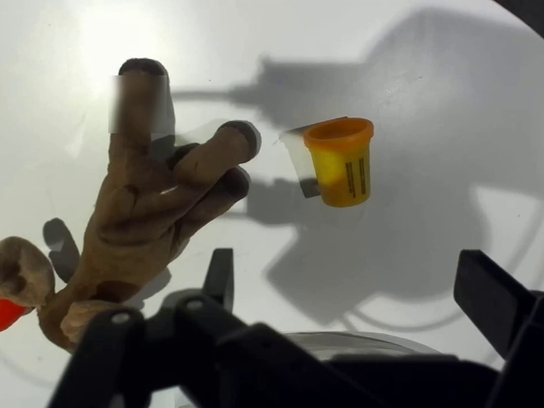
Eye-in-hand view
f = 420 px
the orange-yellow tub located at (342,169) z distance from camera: 0.297 meters
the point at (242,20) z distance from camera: 0.298 meters
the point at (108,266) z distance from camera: 0.270 meters
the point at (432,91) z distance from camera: 0.329 meters
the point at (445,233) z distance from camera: 0.368 meters
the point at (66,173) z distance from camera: 0.314 meters
